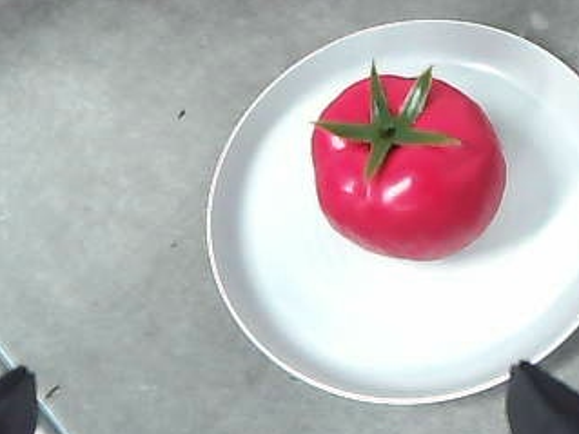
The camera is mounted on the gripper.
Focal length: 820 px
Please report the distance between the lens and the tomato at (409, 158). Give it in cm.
Approximately 31.8 cm
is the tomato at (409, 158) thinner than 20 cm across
Yes
